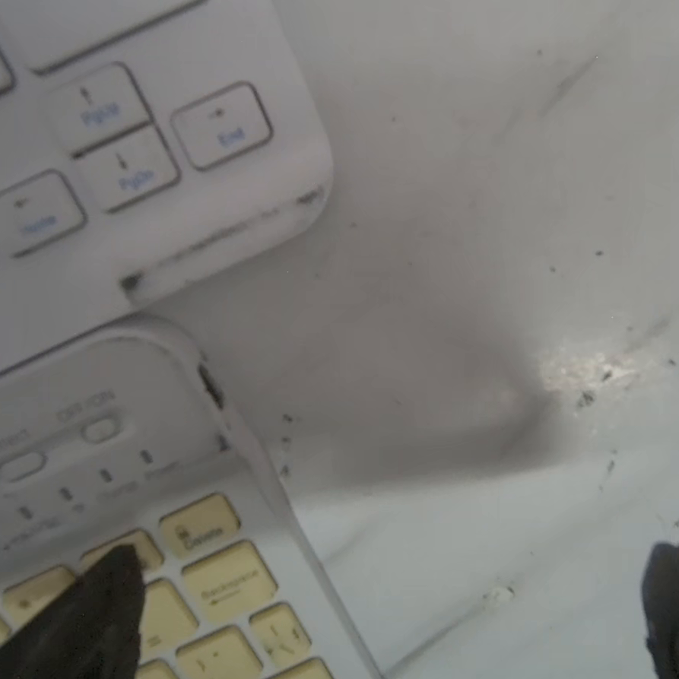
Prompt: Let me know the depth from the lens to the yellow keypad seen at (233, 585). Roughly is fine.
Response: That's 112 millimetres.

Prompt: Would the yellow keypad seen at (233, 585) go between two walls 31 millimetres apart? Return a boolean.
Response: True

